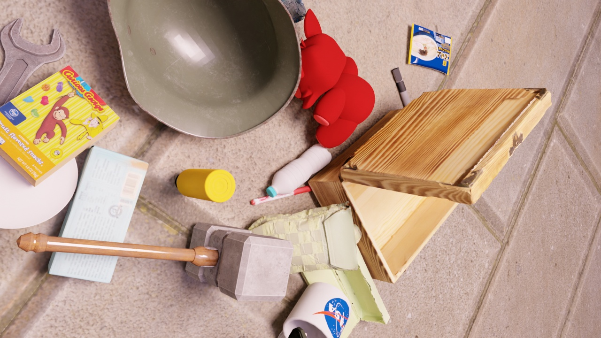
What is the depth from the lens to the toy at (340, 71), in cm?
74.3
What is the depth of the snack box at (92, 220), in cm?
58.1
